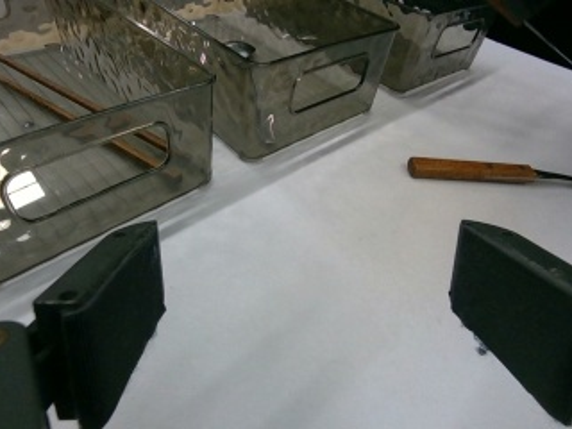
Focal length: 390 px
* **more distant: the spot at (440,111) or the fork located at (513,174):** The spot at (440,111).
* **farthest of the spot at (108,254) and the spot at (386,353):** The spot at (386,353).
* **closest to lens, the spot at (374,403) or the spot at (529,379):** The spot at (529,379).
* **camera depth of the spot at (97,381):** 6.7cm.
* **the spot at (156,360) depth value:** 17.6cm.
